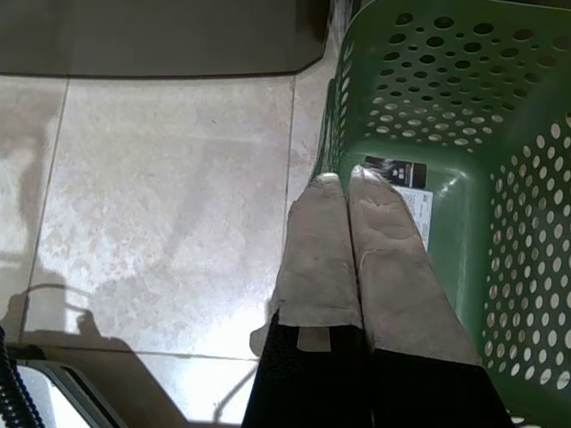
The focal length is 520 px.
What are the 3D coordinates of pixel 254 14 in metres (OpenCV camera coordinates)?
(-0.040, -0.249, 0.649)

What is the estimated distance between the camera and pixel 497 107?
0.632 meters

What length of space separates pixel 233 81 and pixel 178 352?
0.410 metres

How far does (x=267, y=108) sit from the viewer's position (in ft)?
2.633

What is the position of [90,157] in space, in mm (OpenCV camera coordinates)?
(-290, -84, 780)

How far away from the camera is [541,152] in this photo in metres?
0.611

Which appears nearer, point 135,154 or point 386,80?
point 386,80

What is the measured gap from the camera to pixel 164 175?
30.47 inches

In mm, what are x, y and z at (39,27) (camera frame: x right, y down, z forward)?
(-314, -238, 669)

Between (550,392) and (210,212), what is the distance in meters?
0.482

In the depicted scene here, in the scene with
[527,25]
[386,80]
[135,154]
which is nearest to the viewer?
[527,25]

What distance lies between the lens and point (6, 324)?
0.718 metres

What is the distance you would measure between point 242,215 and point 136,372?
0.257 metres

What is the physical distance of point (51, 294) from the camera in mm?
728

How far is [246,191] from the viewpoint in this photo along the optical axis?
768 mm

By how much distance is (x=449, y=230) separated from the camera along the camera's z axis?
2.504ft

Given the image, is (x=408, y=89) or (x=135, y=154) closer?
(x=408, y=89)

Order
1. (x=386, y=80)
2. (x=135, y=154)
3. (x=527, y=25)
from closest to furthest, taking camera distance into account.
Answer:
1. (x=527, y=25)
2. (x=386, y=80)
3. (x=135, y=154)

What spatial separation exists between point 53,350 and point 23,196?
226mm

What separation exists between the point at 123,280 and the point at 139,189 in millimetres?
134

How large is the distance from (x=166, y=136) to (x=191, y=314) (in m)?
0.269

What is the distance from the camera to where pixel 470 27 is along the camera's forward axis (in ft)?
1.665
